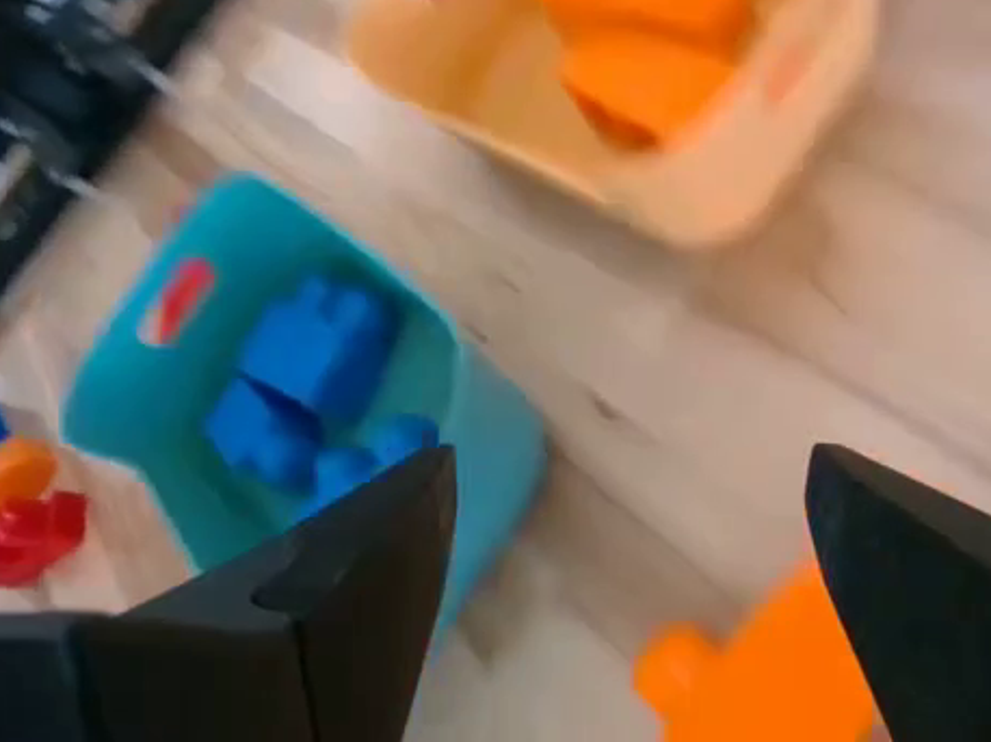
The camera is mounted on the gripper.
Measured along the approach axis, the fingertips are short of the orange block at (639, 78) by 19.6 centimetres.
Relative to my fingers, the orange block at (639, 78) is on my right.
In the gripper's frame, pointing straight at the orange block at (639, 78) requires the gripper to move up.
